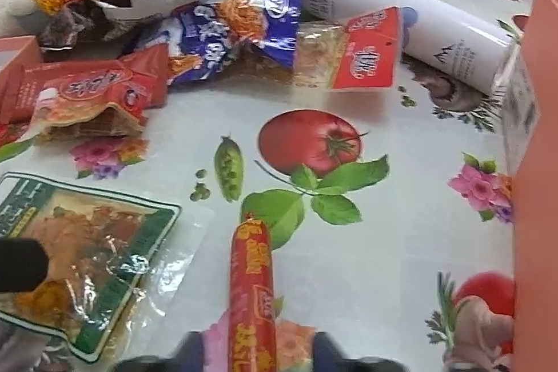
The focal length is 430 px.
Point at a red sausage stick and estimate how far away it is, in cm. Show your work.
Location: (251, 327)
Opposite edges: (228, 338), (275, 338)
Apparent size = 275 - 228 = 47 px
True size ≈ 1.6 cm
Distance = focal length · true size / apparent size = 430 · 1.6 / 47 = 14.6 cm
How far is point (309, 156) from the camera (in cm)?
26.3
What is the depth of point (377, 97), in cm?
30.1
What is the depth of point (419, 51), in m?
0.31
